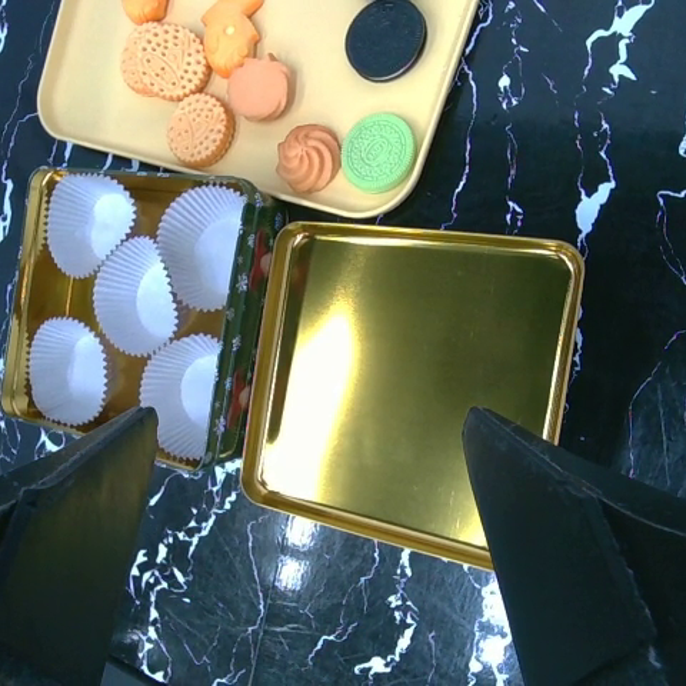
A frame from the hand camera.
**Question:** To centre the cookies in the photo, should the cookies be slid right or left, as seen from the camera?
**Answer:** Right.

**Question:** Sweeping sideways from the photo's centre, which direction gets you to the edge without ever passing the cookies, right or left?
**Answer:** Right.

